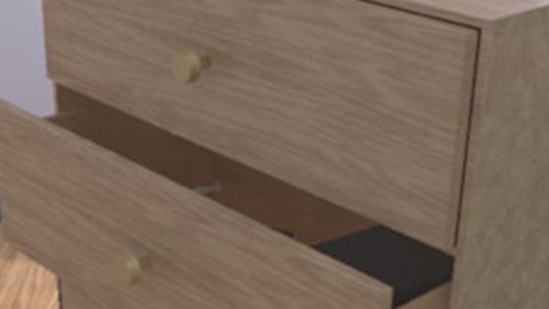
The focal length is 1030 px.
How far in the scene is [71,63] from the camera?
3.184 ft

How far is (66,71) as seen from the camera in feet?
3.215

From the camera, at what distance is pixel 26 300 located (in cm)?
154.8

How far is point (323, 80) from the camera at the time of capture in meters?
0.735

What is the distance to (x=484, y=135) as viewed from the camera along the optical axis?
669 mm

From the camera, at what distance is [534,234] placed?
75.8cm

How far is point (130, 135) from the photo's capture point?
1092 mm

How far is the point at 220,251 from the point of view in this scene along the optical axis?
2.515ft
